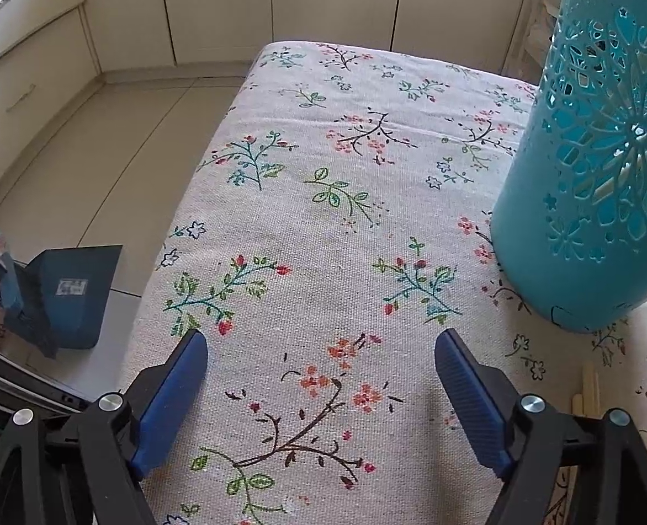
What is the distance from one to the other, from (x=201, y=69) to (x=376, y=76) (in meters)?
1.038

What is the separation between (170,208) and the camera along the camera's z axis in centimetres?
71.9

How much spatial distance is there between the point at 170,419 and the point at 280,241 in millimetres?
91

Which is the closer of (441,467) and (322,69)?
(441,467)

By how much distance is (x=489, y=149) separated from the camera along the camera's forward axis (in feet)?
0.665

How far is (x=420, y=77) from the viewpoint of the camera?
0.249 m

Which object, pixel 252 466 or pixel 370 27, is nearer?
pixel 252 466

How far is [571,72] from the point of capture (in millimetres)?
78

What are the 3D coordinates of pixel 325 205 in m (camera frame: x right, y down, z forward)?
(0.001, -0.027, 0.163)

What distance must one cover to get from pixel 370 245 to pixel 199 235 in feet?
0.259

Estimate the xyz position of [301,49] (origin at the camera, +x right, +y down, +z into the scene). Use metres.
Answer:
(-0.019, -0.189, 0.258)

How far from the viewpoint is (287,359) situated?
123 millimetres

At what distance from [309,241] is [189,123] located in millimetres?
935

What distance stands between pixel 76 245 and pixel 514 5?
52.78 inches

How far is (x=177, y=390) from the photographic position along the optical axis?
0.284 ft

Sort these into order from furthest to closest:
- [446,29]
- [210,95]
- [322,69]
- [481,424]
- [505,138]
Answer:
1. [210,95]
2. [446,29]
3. [322,69]
4. [505,138]
5. [481,424]

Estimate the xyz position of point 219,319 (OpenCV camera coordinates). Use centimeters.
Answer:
(-4.1, 2.3, 12.8)

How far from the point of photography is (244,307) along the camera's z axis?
13.2 centimetres

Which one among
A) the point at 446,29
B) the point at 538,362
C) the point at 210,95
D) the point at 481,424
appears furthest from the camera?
the point at 210,95

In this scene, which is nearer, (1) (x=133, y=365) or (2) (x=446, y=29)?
(1) (x=133, y=365)

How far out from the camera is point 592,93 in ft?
0.235

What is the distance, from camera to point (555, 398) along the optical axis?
0.115 m

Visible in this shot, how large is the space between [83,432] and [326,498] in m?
0.079
